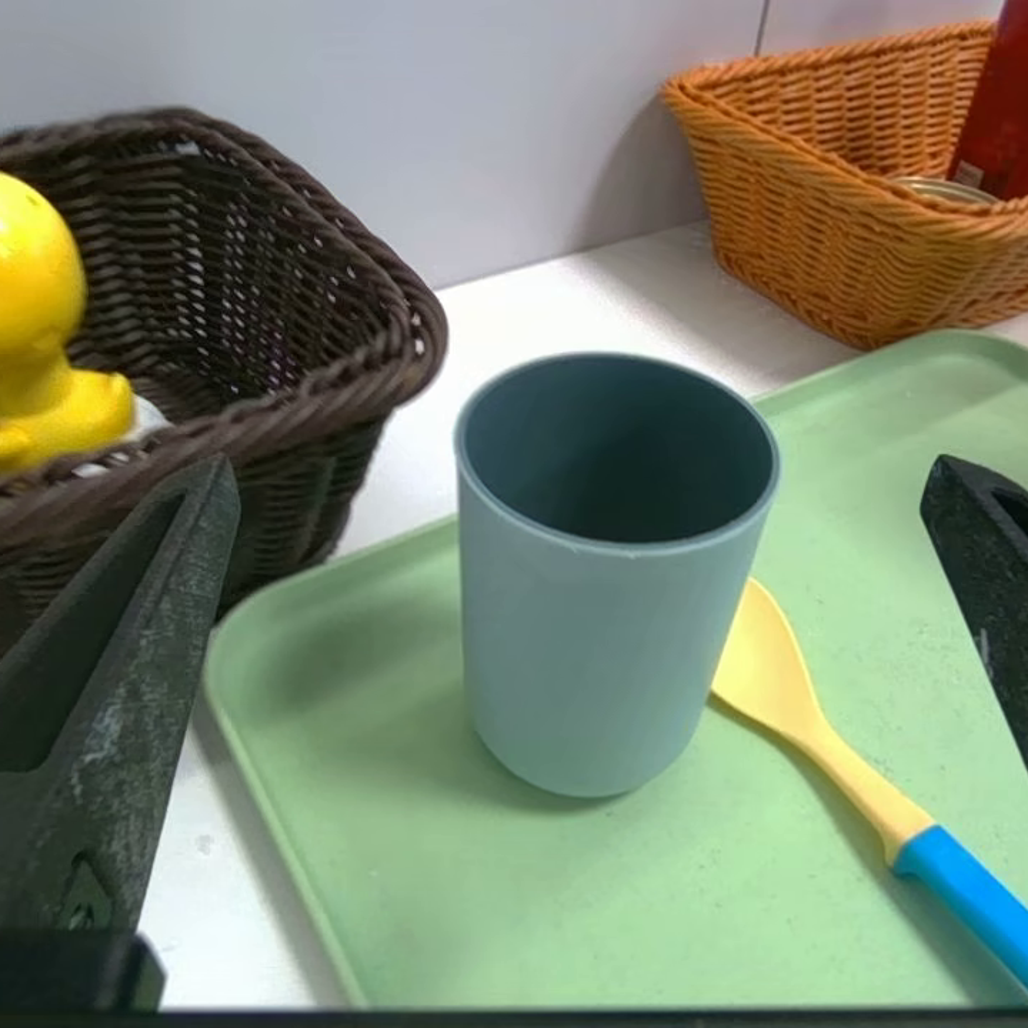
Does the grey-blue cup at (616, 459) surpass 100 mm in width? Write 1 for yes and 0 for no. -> 0
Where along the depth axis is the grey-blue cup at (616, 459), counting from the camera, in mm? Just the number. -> 245
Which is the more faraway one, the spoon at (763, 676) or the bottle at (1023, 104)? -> bottle
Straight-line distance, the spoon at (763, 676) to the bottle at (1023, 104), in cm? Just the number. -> 36.7
